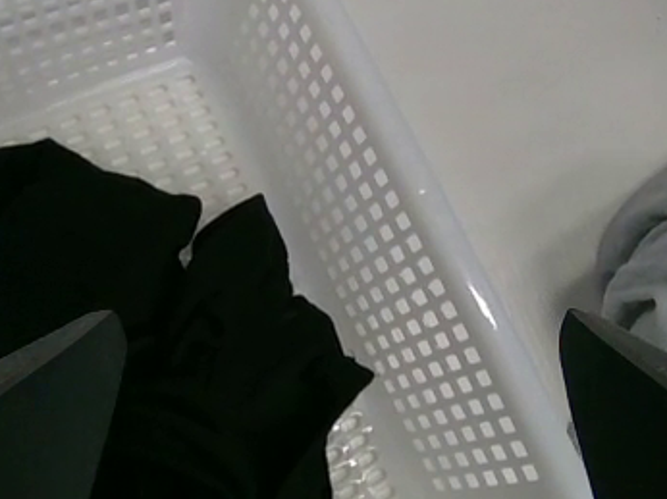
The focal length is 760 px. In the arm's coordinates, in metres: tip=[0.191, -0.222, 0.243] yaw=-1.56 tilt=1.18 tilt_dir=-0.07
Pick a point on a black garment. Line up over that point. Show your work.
Black garment: at (199, 422)
Where the gripper would land: (262, 397)
Offset right in the picture: about -0.025 m
Offset up in the picture: about -0.012 m
Picture right, in the arm's axes = (cos(yaw), sin(yaw)) = (cos(-1.56), sin(-1.56)) = (0.011, -1.000)
Picture up, in the arm's axes = (-sin(yaw), cos(yaw)) = (1.000, 0.011)
Move = offset right * picture right + offset up * picture up = -0.025 * (0.011, -1.000) + (-0.012) * (1.000, 0.011) = (-0.012, 0.025) m
Target = tip + move = (0.191, -0.222) + (-0.012, 0.025) = (0.179, -0.197) m
Distance to move = sqrt((-0.012)^2 + 0.025^2) = 0.028 m
Lined up already (within 0.02 m)? 0.028 >= 0.02, so no
